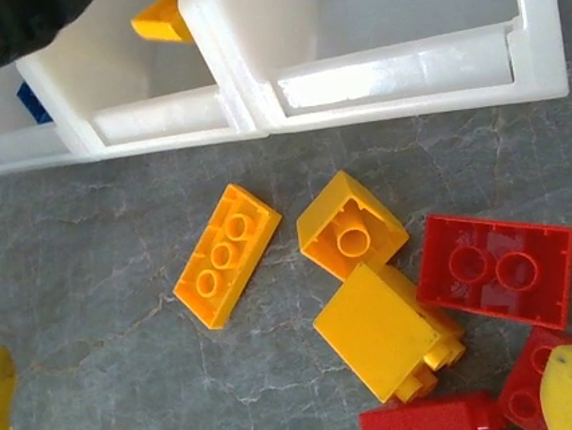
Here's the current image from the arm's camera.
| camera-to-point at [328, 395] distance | 231 mm. |
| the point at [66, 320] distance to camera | 340 mm. |
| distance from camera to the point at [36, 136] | 312 mm. |
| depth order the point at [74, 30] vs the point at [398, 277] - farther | The point at [74, 30]. |
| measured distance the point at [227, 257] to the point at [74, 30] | 149 mm. |
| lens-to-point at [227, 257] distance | 265 mm. |
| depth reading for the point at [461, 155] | 212 mm. |
